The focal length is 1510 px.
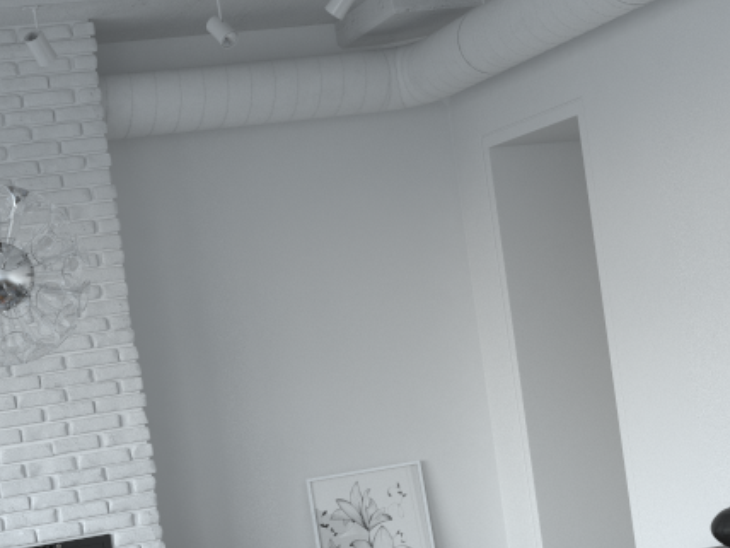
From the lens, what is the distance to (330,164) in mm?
8000

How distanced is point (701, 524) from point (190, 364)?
105 inches

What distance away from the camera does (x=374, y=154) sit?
8.09 metres

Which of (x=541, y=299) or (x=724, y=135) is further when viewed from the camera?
(x=541, y=299)

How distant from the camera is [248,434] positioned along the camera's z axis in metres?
7.74

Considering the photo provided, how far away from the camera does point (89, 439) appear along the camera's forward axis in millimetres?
6865

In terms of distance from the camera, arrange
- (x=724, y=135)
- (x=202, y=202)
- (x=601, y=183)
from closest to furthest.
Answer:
(x=724, y=135) → (x=601, y=183) → (x=202, y=202)

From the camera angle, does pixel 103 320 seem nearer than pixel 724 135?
No

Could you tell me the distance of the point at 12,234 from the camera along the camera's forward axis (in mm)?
4614

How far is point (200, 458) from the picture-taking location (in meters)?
7.65

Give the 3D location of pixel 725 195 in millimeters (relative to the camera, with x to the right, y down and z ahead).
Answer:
(1372, -295, 5998)

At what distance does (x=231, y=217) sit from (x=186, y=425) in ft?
3.60

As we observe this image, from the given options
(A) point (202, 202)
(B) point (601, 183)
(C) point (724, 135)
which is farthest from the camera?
(A) point (202, 202)

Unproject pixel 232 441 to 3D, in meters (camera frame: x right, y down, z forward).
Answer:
(-0.68, 0.86, 7.71)

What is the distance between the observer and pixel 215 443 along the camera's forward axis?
25.2 ft

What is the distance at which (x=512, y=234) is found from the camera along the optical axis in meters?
7.89

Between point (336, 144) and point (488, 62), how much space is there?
135 centimetres

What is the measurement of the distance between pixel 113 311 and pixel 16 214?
2.33m

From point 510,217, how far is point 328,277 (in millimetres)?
983

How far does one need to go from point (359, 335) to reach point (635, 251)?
1.83m

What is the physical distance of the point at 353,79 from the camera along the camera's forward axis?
298 inches

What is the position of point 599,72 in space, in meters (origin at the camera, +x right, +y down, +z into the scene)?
(1.01, -0.87, 6.77)

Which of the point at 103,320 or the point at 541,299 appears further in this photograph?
the point at 541,299
